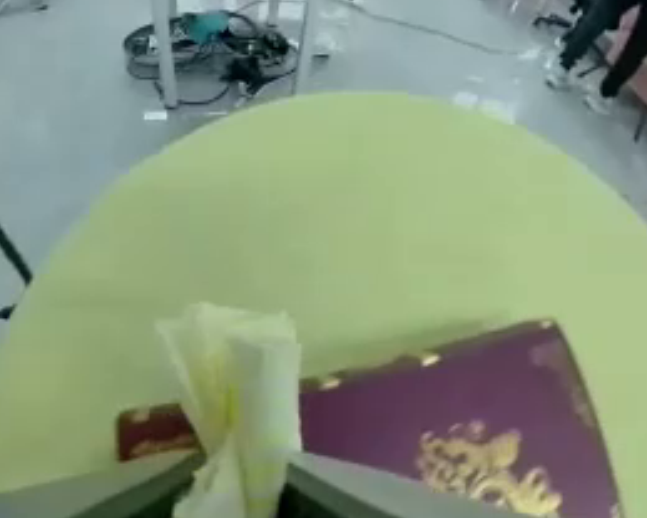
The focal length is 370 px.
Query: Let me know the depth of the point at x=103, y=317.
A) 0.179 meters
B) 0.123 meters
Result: A) 0.179 meters
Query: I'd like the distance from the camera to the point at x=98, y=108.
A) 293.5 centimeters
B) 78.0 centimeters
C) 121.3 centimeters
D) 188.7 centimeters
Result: C) 121.3 centimeters
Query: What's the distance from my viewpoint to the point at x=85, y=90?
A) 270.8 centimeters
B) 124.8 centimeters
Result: B) 124.8 centimeters
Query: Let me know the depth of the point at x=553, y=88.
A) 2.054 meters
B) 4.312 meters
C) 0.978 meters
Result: A) 2.054 meters
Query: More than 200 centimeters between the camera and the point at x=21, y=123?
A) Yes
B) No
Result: B) No
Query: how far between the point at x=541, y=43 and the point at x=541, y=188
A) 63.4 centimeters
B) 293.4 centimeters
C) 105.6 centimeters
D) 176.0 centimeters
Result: B) 293.4 centimeters
